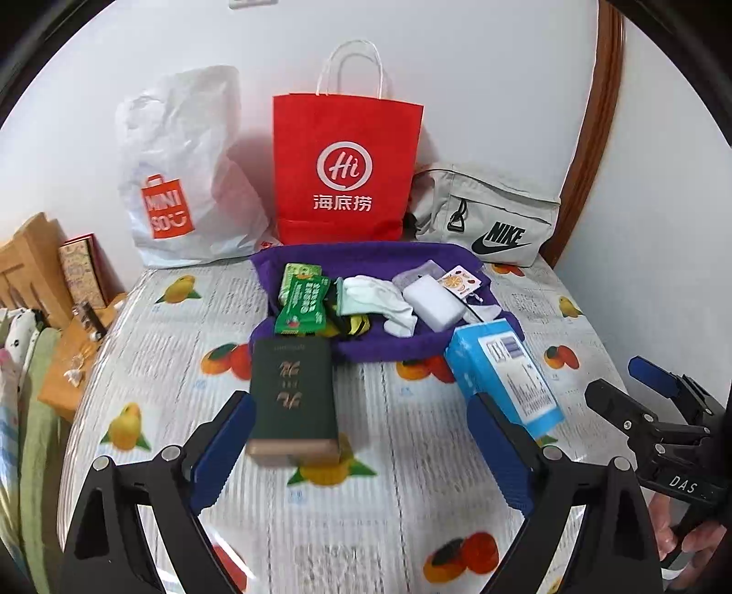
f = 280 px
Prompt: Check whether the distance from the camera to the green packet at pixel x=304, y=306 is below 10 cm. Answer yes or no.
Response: no

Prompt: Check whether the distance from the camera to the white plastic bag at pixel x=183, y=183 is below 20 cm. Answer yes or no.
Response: no

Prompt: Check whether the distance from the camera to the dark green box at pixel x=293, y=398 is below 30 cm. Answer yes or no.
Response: yes

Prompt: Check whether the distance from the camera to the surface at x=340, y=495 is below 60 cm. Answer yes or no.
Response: yes

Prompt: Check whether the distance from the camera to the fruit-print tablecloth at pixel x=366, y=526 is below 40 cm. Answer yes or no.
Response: yes

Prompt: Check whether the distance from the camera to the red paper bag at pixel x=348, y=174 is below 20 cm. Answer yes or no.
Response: no

